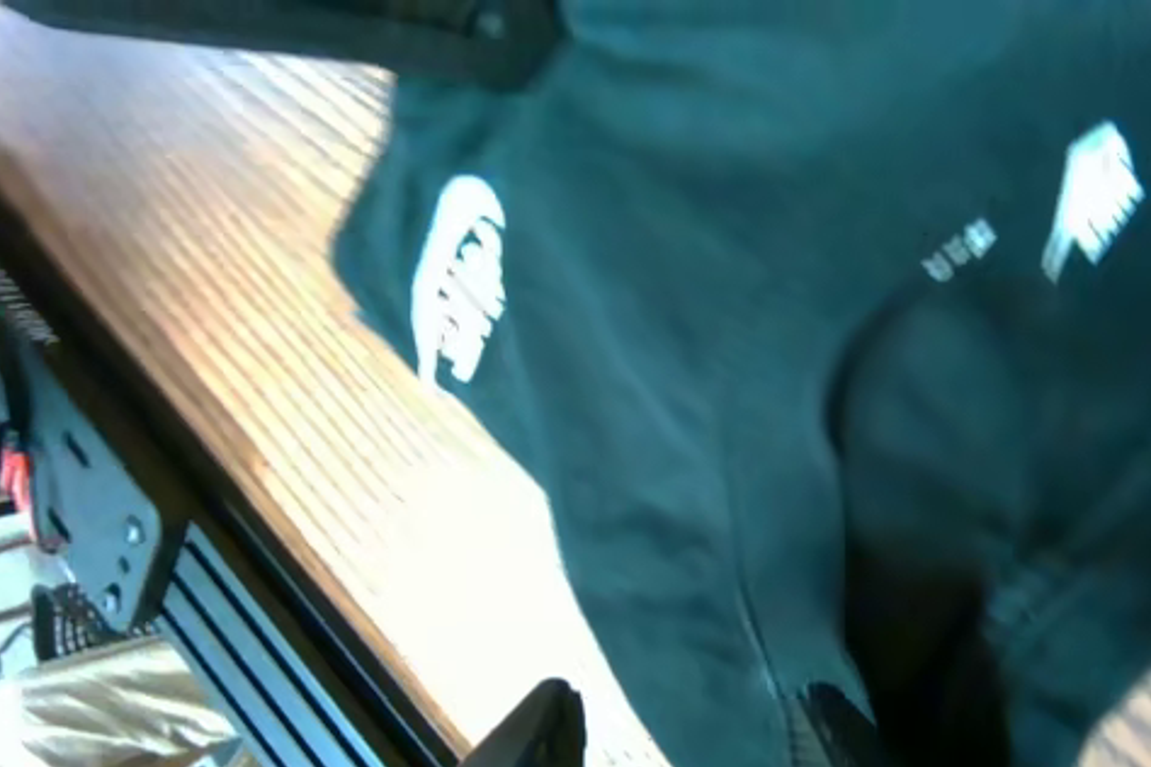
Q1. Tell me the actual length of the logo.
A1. Somewhere around 4.9 cm.

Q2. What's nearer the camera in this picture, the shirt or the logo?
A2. The shirt sits closer.

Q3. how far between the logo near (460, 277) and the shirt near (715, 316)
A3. Estimated: 6.9 cm.

